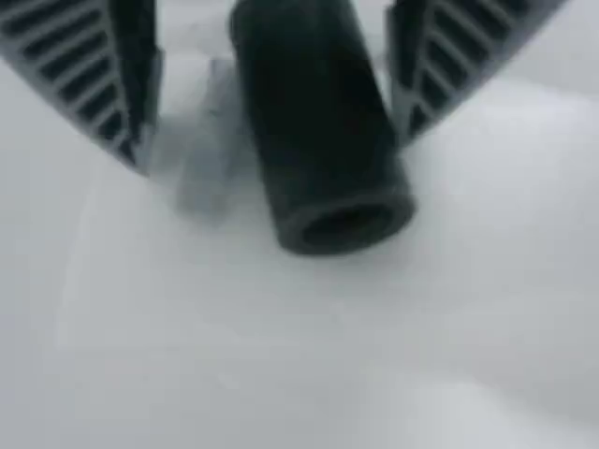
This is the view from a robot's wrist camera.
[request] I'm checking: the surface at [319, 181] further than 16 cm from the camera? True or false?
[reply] false
